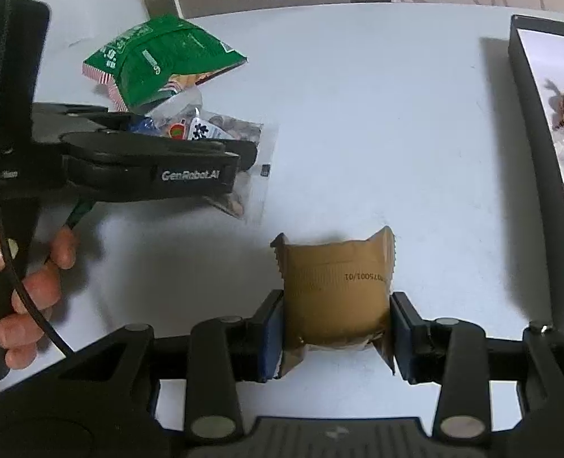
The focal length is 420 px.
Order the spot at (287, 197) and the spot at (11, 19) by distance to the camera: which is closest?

spot at (11, 19)

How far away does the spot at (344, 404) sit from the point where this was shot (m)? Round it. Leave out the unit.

0.19

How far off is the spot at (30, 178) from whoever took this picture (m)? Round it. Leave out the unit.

0.14

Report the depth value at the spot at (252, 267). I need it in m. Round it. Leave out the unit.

0.25

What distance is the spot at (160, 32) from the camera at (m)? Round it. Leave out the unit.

0.35

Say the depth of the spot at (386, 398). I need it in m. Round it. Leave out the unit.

0.18

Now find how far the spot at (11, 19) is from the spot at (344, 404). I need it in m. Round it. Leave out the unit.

0.21

